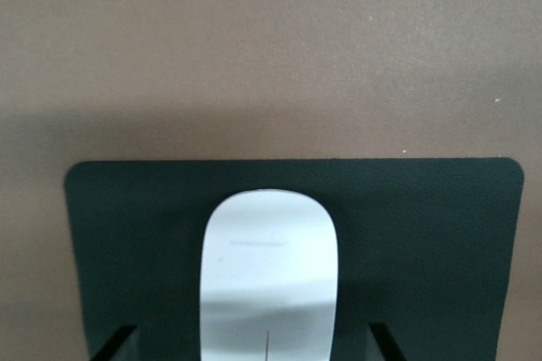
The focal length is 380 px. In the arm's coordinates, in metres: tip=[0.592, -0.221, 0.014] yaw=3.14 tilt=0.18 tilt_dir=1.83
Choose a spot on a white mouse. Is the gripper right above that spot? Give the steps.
White mouse: pixel (270, 311)
Spot straight below the gripper: (255, 326)
Offset right in the picture ~ 0.006 m
Offset up in the picture ~ 0.007 m
Picture right, in the arm's axes = (cos(yaw), sin(yaw)) = (cos(3.14), sin(3.14)) = (-1.000, 0.002)
Picture up, in the arm's axes = (-sin(yaw), cos(yaw)) = (-0.002, -1.000)
Move = offset right * picture right + offset up * picture up = 0.006 * (-1.000, 0.002) + 0.007 * (-0.002, -1.000) = (-0.006, -0.007) m
New position = tip + move = (0.592, -0.221) + (-0.006, -0.007) = (0.586, -0.228) m
Length of the move = sqrt((-0.006)**2 + (-0.007)**2) = 0.009 m
Lined up (within 0.02 m)? 0.009 < 0.02, so yes
